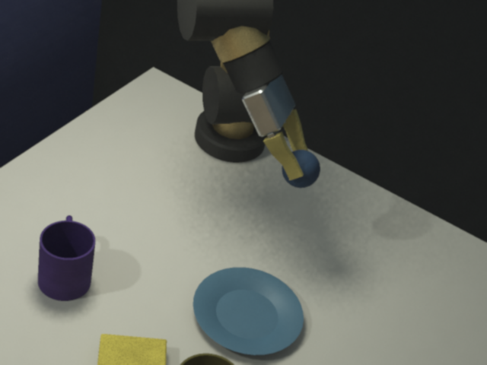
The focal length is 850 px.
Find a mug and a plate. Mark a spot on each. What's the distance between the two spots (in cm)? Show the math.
Mug: pixel (64, 271), depth: about 117.4 cm
Plate: pixel (248, 310), depth: about 126.2 cm
Difference in the image plane: about 26.3 cm
Depth difference = 126.2 - 117.4 = 8.8 cm
Distance = sqrt(difference in the image plane^2 + depth difference^2) = sqrt(26.3^2 + 8.8^2) = 27.7 cm
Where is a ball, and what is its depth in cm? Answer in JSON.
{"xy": [307, 168], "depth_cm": 122.9}
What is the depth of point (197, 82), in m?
2.932
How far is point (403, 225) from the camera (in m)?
1.480
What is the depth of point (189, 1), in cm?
115.3
